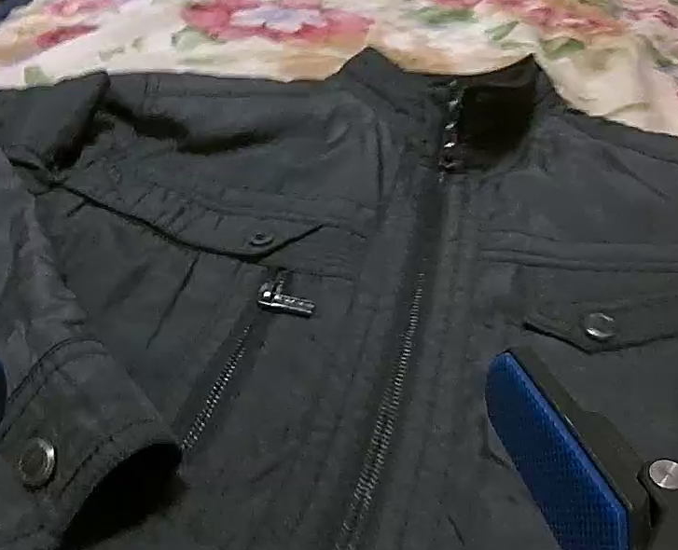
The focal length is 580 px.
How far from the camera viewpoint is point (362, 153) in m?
0.363

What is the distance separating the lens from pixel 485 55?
0.527 meters

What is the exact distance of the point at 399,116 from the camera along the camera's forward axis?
406mm

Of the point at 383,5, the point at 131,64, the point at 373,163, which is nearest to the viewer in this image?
the point at 373,163

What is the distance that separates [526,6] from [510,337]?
0.589 metres

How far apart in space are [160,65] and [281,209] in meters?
0.284

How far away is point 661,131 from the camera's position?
1.354 ft

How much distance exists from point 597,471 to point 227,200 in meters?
0.271

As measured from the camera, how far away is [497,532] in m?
0.175

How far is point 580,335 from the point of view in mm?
252

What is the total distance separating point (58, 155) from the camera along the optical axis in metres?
0.346

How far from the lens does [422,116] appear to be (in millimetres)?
404

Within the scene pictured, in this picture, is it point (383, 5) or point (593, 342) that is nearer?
point (593, 342)

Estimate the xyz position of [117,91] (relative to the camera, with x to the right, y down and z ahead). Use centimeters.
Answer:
(-16.3, -13.4, 39.5)

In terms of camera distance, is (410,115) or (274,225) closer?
(274,225)

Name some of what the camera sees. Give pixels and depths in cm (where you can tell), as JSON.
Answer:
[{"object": "dark jacket", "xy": [344, 346]}, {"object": "floral bed", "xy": [577, 20], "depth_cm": 63.8}]

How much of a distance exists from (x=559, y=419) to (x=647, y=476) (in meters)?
0.021

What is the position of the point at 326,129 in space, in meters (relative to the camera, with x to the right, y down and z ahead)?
(-0.007, -0.097, 0.383)
